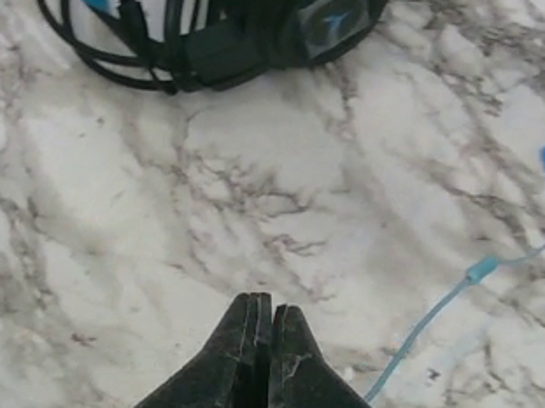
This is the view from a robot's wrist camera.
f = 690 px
[request] Can you tell if point (261,221) is more than 17 cm away from the camera? Write 1 for yes and 0 for no.
[reply] 1
[request] Can you tell how far point (414,282) is from the camera in cm? Answer in a sentence.
[reply] The camera is 39.0 cm from point (414,282).
[request] the depth at point (165,228) in cm? Tell me briefly.
[reply] Maybe 41.6 cm.
[request] Tell me the depth offset from point (519,344) to point (111,46). (Unit: cm) Answer in a sentence.
[reply] It's 8.8 cm deeper.
[request] how far away is point (396,218) from the camera in this shot
(Unit: cm) Answer in a sentence.
[reply] Point (396,218) sits about 40.4 cm away.
[request] how far is it point (414,211) to point (519,344)
(Unit: cm) Tell me briefly.
[reply] Close to 9.6 cm.
